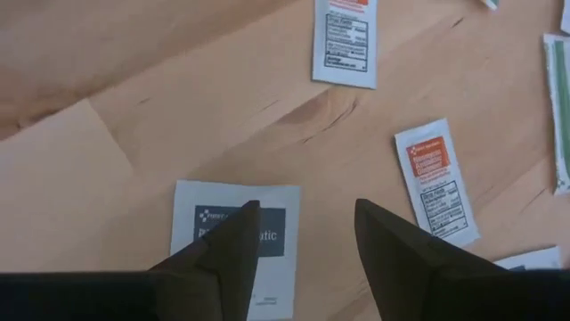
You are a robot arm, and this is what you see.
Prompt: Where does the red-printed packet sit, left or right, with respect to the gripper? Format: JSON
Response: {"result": "right"}

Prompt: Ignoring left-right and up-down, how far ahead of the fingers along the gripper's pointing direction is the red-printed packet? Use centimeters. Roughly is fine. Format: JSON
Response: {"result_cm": 3}

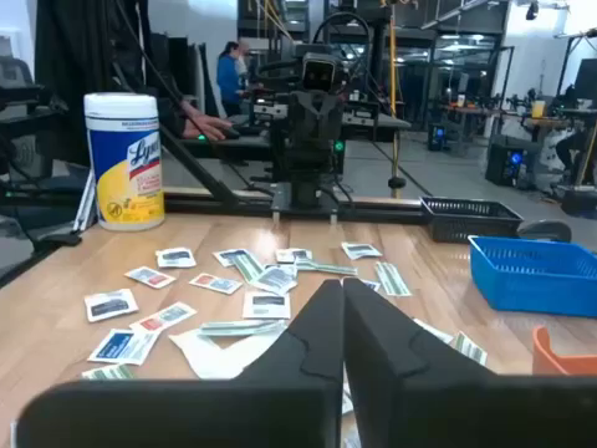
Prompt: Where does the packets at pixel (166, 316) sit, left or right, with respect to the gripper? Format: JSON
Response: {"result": "left"}

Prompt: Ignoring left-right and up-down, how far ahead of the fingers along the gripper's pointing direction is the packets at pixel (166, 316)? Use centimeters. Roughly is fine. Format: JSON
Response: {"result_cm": 27}

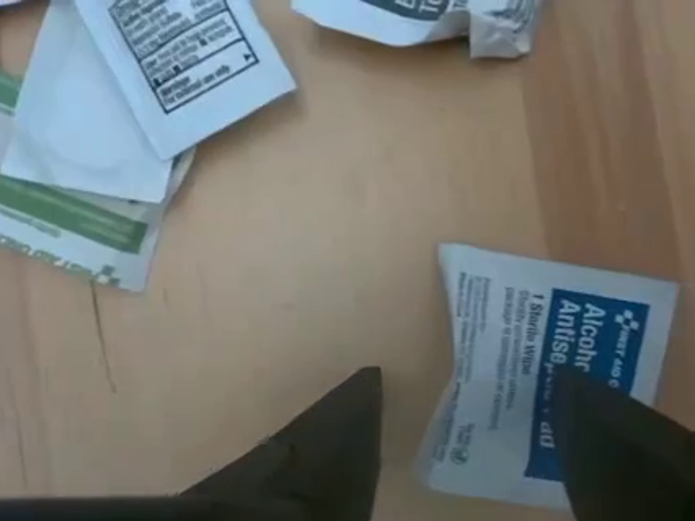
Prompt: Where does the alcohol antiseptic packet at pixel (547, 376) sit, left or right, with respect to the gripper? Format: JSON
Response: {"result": "right"}

